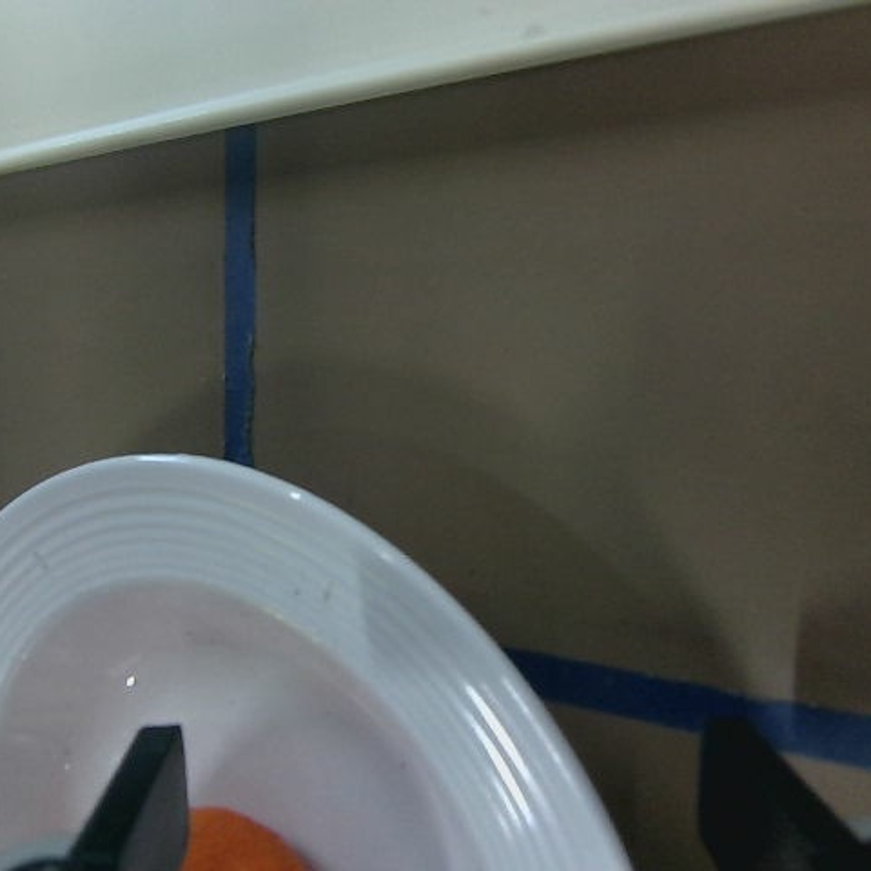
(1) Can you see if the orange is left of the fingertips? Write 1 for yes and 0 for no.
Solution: 1
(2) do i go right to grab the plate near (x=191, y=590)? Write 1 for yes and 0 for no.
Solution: 0
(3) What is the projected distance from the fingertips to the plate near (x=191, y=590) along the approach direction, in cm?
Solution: 4.1 centimetres
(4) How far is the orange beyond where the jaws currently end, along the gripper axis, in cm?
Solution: 2.9 centimetres
